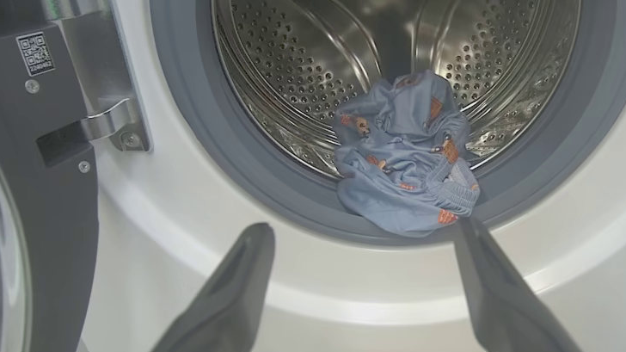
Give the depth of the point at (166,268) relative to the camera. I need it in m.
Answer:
0.371
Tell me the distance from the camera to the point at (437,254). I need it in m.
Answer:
0.369
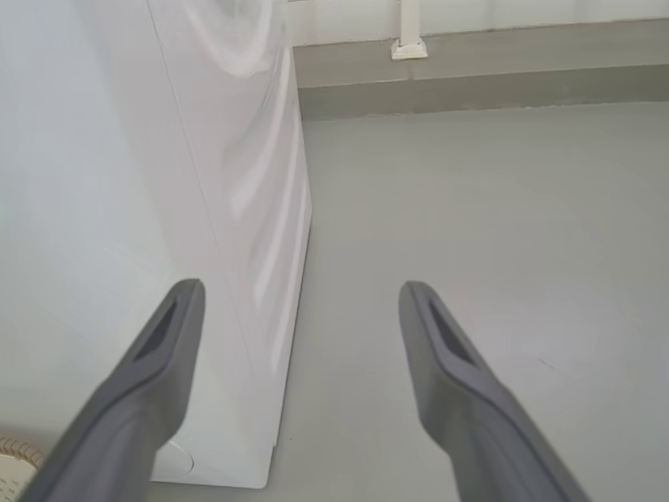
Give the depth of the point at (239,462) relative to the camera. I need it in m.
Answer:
0.409
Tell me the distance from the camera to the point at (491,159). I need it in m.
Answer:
0.894
